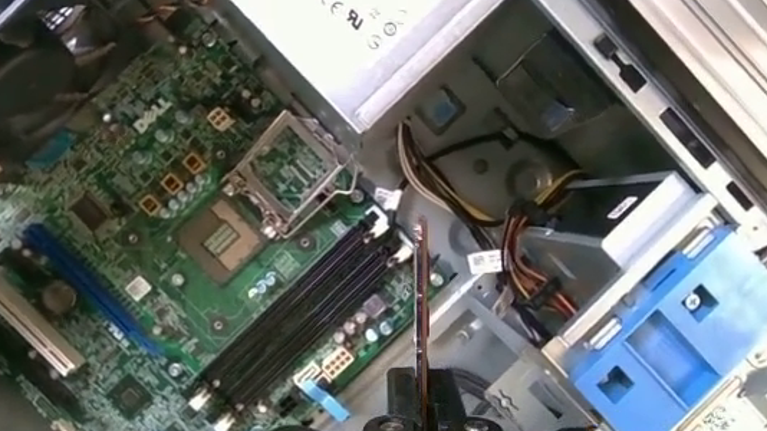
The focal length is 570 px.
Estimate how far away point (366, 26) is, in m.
0.209
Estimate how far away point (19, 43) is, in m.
0.224
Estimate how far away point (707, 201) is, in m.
0.210
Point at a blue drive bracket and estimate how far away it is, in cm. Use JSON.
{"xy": [711, 303], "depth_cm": 21.0}
